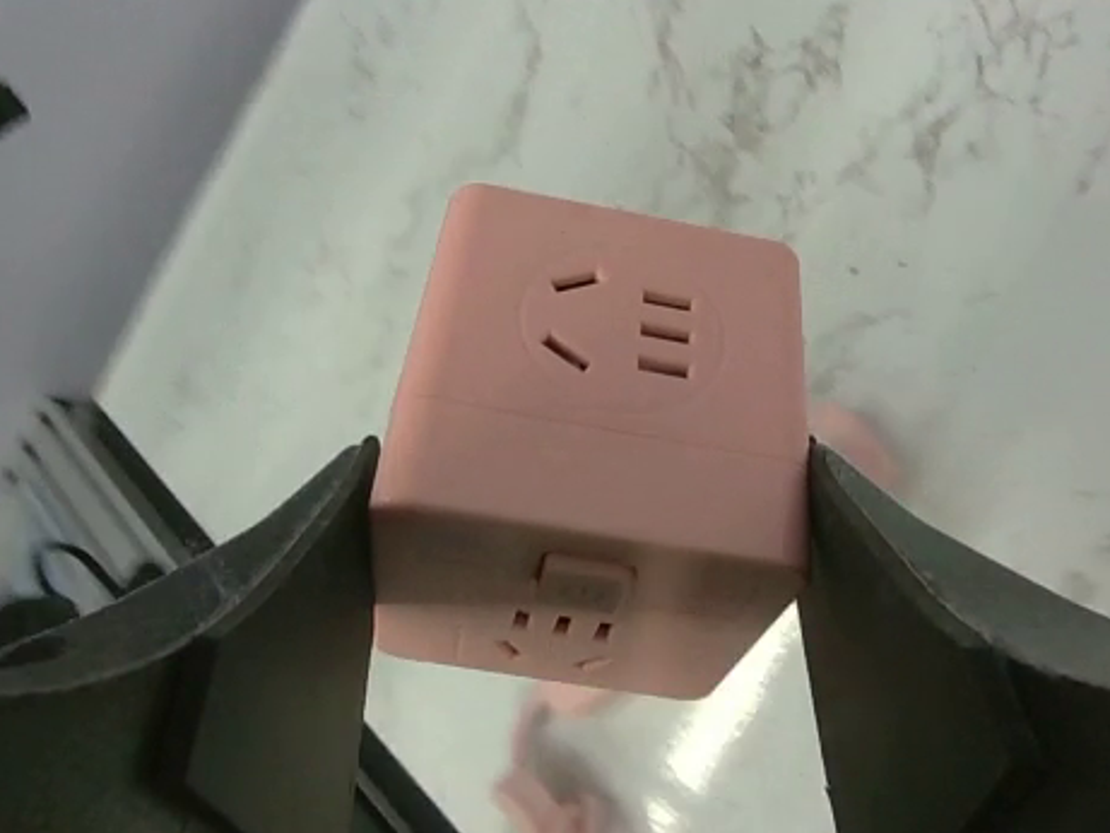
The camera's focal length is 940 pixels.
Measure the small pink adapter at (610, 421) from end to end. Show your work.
Actual size: about 7.8 cm
Endpoints: (562, 679), (649, 217)
Apparent size = sqrt((649 - 562)^2 + (679 - 217)^2) = 470 px
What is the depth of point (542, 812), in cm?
43.7
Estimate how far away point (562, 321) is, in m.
0.14
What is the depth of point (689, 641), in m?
0.14
